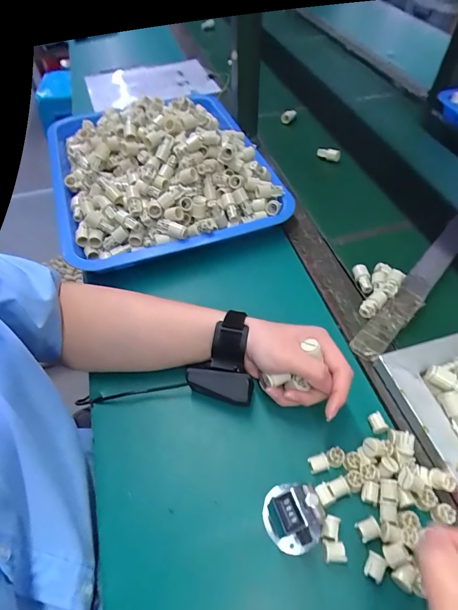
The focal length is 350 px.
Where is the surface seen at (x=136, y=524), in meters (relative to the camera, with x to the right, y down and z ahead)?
(-0.087, 0.205, 0.331)

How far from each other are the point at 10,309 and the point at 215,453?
9.26 inches

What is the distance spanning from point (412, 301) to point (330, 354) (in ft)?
0.59

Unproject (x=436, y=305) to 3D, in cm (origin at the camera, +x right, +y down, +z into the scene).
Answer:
(31.6, 0.1, 54.2)

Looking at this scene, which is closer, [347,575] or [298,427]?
[347,575]

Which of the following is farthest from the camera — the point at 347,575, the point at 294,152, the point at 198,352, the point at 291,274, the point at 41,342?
the point at 294,152

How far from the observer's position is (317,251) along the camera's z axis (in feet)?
1.70

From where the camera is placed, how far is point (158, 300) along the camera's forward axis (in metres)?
0.40

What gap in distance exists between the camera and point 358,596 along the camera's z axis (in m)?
0.29

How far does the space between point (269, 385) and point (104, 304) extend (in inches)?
8.06

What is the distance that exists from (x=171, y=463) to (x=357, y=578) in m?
0.19

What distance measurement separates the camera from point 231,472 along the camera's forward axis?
35.1 centimetres

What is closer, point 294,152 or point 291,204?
point 291,204

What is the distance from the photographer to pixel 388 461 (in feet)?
1.11

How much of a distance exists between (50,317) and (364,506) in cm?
34.7

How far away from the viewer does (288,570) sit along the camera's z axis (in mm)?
304

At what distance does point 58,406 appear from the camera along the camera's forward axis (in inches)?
12.61

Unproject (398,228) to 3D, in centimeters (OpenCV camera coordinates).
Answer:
(26.9, -12.2, 56.3)

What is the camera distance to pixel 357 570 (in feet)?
0.97

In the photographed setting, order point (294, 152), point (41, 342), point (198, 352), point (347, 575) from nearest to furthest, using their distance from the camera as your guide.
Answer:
point (347, 575)
point (41, 342)
point (198, 352)
point (294, 152)

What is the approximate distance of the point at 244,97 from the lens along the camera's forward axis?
2.427 ft

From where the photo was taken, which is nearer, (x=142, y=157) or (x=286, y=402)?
(x=286, y=402)

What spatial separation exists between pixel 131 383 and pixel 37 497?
152 mm
